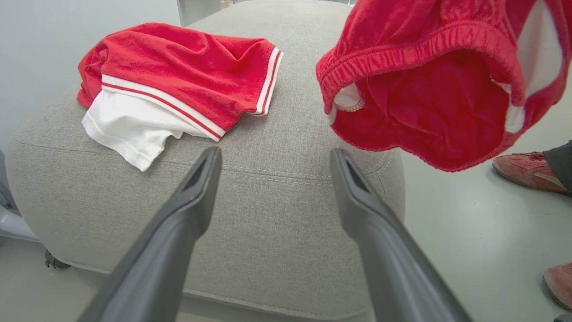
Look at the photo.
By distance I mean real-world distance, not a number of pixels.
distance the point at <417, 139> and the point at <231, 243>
about 21.5 centimetres
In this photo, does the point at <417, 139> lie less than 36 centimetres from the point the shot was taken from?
yes
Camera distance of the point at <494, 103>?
about 18.4 centimetres
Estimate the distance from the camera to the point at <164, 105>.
about 28.7 centimetres
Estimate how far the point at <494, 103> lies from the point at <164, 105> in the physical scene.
about 29.3 centimetres
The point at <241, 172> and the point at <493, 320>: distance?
about 52.2 centimetres
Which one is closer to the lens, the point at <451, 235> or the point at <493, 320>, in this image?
the point at <493, 320>
